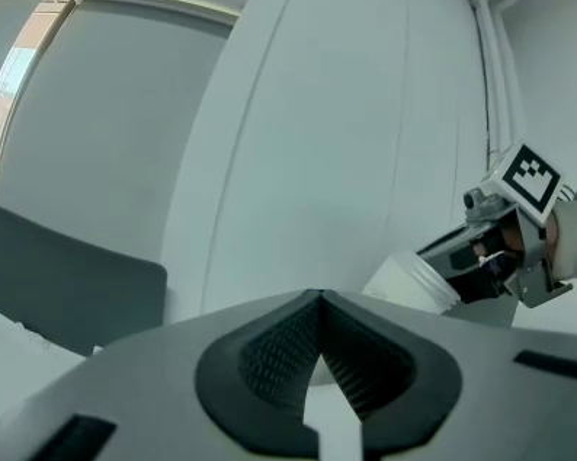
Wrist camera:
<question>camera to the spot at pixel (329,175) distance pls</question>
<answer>0.513 m</answer>
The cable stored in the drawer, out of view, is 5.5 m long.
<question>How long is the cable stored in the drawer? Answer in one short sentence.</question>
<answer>The cable in the drawer is 5.5 m long.</answer>
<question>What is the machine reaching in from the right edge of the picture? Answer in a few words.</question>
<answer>A robot arm with a gripper</answer>
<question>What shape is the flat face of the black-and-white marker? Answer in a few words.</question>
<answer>Square</answer>
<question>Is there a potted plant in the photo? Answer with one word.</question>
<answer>No</answer>
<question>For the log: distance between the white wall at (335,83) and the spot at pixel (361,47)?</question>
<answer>0.189 m</answer>
